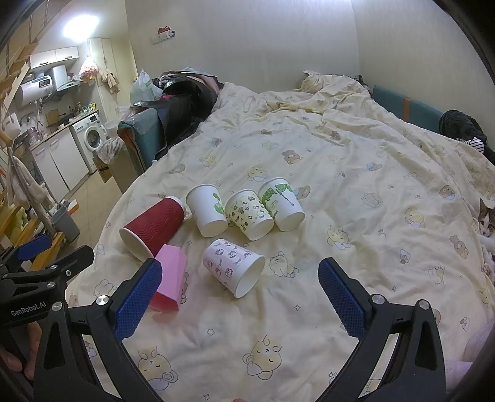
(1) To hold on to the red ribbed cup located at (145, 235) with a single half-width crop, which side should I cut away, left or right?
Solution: Right
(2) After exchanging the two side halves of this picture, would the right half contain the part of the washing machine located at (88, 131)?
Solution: Yes
